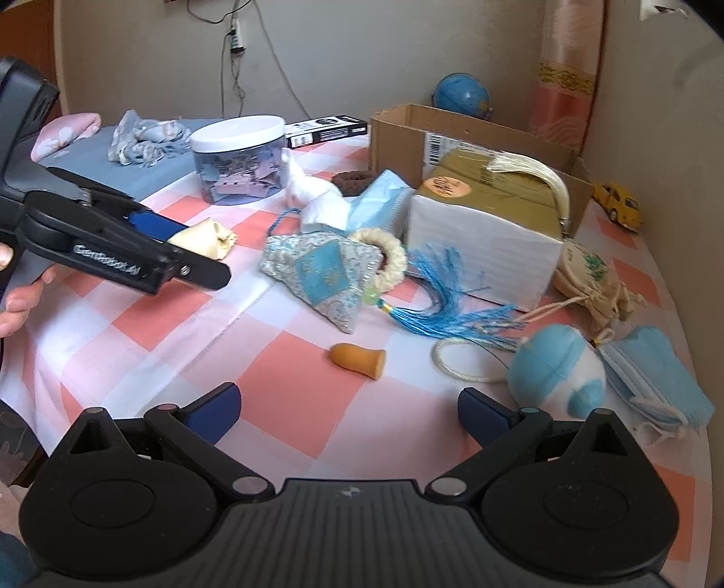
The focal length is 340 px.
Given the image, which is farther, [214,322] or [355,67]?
[355,67]

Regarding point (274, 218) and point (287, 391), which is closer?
point (287, 391)

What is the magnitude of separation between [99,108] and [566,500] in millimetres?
3152

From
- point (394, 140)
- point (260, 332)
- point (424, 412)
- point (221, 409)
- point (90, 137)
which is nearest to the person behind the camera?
point (221, 409)

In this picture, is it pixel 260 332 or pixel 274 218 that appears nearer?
pixel 260 332

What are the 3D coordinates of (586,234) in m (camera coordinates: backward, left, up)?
(-0.294, -0.254, 0.083)

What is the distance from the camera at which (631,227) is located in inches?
12.26

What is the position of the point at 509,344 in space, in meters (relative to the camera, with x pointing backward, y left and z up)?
(-0.181, -0.092, -0.020)

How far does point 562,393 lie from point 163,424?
14.4cm

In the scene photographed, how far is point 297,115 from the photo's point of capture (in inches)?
53.75

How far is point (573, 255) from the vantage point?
205 millimetres

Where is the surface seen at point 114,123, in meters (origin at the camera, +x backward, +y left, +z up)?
(-1.805, 1.826, 1.441)

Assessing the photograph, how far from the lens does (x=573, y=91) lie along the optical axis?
57.7 cm

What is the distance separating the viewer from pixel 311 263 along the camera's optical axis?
19.0 cm

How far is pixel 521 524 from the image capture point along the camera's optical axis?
42 mm

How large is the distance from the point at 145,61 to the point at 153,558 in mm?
2442

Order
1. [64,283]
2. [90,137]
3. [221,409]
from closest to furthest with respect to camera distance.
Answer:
[221,409] → [64,283] → [90,137]

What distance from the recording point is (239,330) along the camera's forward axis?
0.185m

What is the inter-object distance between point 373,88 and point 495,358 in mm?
1357

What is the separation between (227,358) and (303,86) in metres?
1.501

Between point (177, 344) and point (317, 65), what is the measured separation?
1462mm

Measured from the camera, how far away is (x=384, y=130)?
0.957 ft

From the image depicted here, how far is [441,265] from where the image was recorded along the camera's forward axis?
0.205 metres
